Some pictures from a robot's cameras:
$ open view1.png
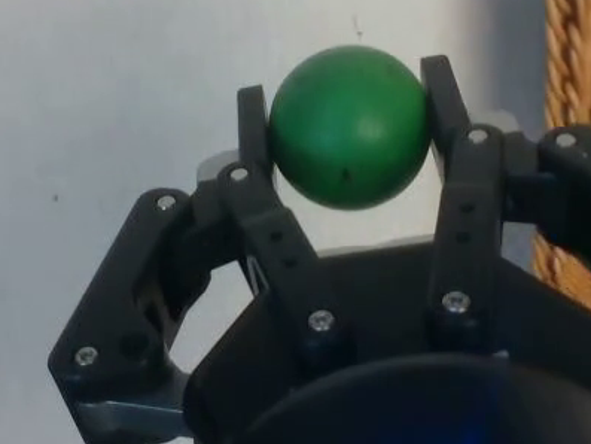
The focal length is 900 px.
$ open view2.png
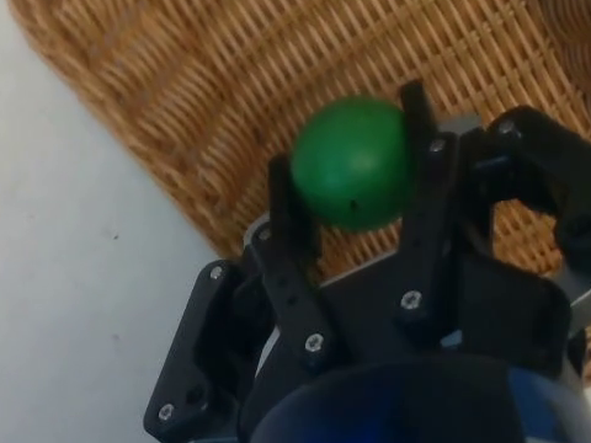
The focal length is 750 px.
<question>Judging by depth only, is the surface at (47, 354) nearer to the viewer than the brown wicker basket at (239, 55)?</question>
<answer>No</answer>
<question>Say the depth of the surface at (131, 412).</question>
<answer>Around 44.9 cm</answer>
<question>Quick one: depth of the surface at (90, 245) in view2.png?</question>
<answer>Around 38.9 cm</answer>
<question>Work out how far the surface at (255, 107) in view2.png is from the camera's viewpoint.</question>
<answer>Around 33.5 cm</answer>
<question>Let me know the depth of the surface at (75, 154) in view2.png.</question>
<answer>Around 36.3 cm</answer>
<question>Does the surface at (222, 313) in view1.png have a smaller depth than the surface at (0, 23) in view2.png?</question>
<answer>No</answer>
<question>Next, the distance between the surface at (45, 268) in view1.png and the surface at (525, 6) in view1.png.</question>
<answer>Around 26.9 cm</answer>
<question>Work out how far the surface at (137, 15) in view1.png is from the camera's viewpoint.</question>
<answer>Around 39.5 cm</answer>
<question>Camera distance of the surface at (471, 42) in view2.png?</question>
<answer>Around 32.4 cm</answer>
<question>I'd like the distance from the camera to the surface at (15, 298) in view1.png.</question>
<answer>Around 48.4 cm</answer>
